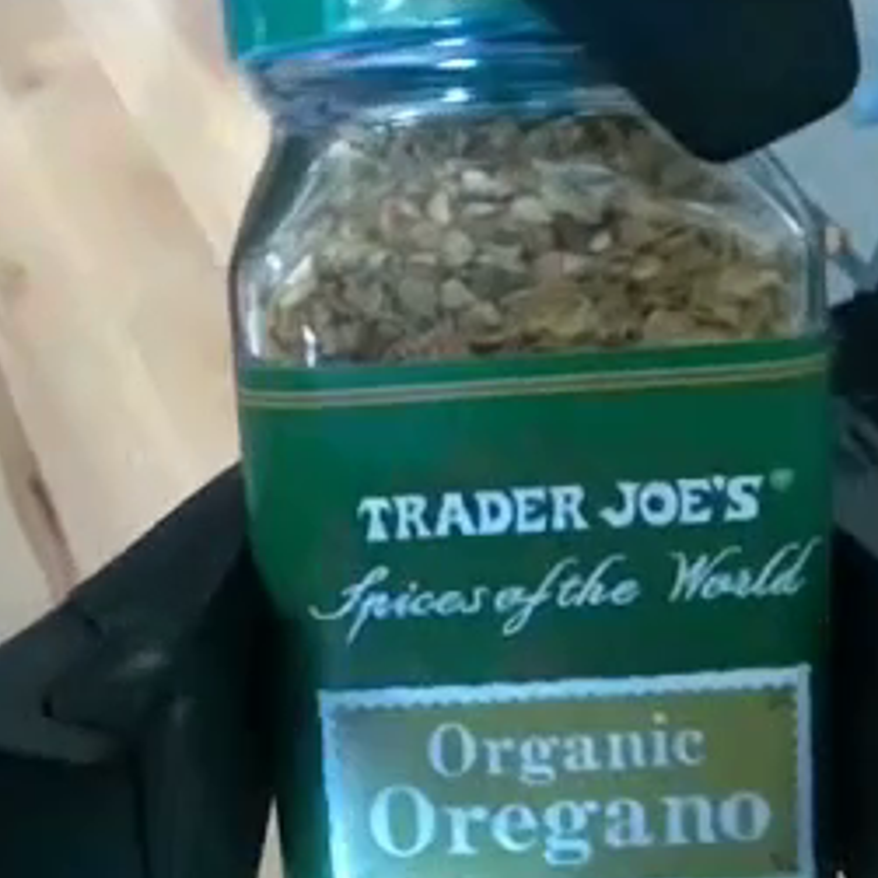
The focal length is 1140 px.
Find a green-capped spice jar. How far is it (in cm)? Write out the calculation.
Position in the image: (533, 295)
Edge pixels: (239, 397), (827, 379)
Size in the image = sqrt((827 - 239)^2 + (397 - 379)^2) = 588 px
Real size ≈ 4.1 cm
Distance from the camera = focal length * real size / size in the image = 1140 * 4.1 / 588 = 7.9 cm
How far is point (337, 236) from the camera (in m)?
0.08
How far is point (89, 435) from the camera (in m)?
0.34
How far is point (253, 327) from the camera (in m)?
0.08
